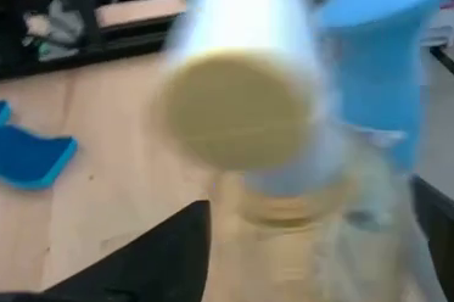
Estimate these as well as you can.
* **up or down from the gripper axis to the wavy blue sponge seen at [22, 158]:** Down.
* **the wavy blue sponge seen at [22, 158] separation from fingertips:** 423 mm.
